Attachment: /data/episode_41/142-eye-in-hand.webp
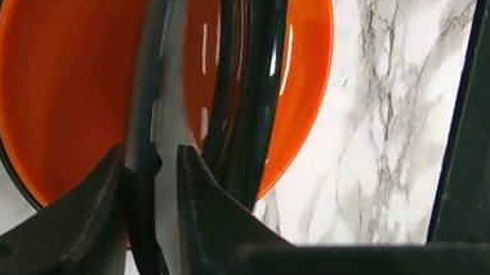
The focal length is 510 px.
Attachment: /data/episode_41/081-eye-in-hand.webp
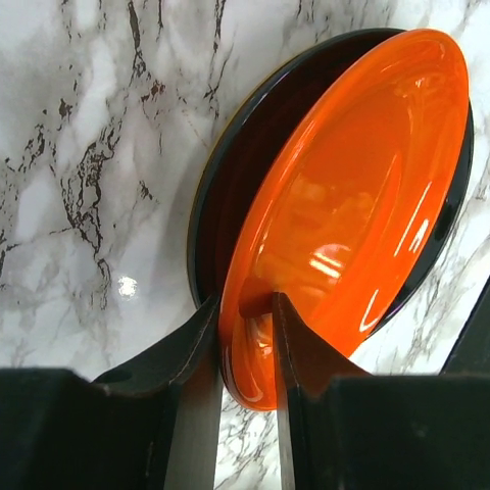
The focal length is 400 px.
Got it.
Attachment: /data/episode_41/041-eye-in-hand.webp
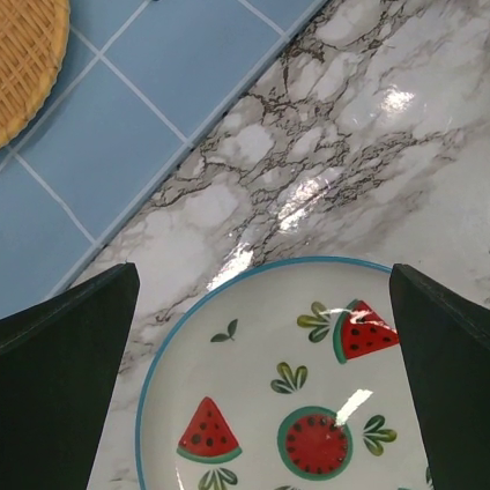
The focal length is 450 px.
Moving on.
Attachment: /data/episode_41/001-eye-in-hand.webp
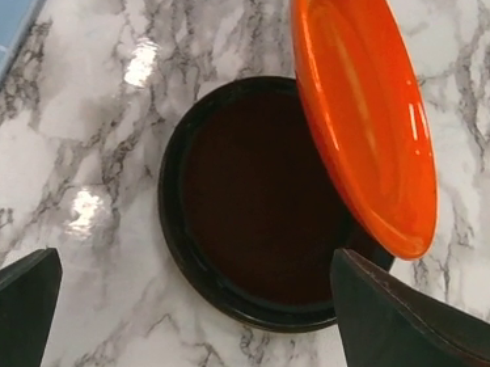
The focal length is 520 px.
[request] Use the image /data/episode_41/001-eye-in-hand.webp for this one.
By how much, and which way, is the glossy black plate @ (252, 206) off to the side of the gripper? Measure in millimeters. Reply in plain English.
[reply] It's 28 mm right.
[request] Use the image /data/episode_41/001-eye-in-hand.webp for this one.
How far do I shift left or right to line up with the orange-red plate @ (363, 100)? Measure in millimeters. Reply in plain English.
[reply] Something like 79 mm right.
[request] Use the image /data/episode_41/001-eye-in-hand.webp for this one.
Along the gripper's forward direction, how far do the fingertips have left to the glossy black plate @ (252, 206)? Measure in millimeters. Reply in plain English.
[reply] Approximately 109 mm.
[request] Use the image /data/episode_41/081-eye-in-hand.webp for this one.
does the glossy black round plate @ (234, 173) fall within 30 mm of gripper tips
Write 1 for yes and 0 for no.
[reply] 0
